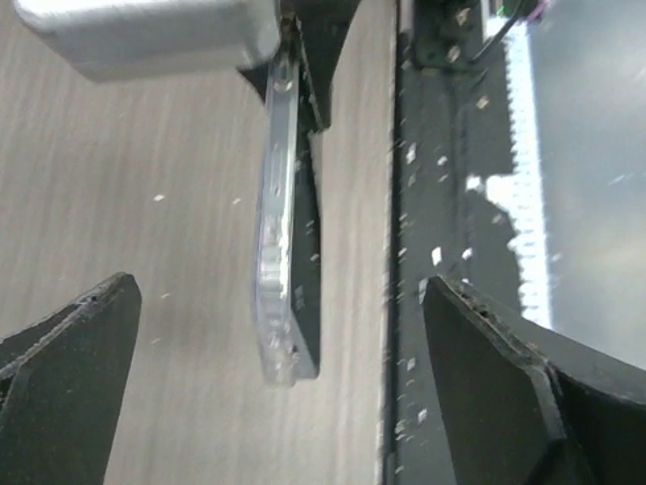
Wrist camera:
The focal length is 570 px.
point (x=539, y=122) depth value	0.54 metres
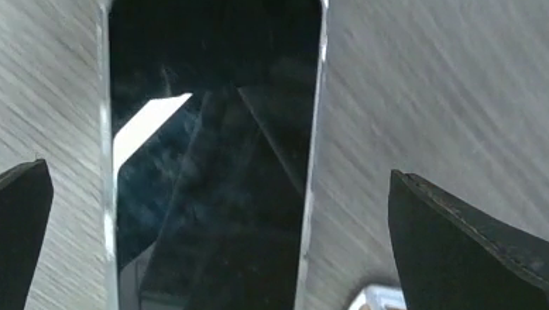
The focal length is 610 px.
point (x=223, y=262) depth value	0.23 metres
